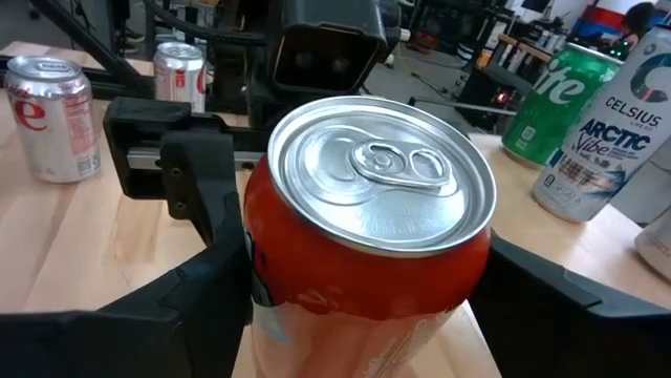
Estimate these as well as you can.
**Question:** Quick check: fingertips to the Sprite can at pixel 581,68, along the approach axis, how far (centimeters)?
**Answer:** around 24 cm

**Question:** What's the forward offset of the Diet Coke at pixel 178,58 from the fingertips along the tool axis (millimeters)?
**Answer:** around 364 mm

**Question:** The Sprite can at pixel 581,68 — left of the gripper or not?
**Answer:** no

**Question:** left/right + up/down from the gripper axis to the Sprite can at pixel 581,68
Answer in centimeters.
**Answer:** right by 22 cm, then up by 5 cm

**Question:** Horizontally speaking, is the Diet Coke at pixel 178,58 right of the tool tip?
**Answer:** no

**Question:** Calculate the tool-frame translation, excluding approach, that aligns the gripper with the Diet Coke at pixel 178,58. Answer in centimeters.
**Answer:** left by 21 cm, then up by 6 cm

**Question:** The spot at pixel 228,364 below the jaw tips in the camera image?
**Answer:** yes

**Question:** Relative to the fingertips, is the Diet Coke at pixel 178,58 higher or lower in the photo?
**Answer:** higher

